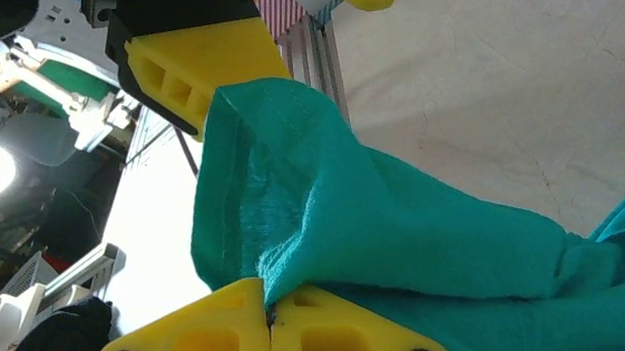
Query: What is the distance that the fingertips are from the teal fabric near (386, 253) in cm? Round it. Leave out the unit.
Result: 3
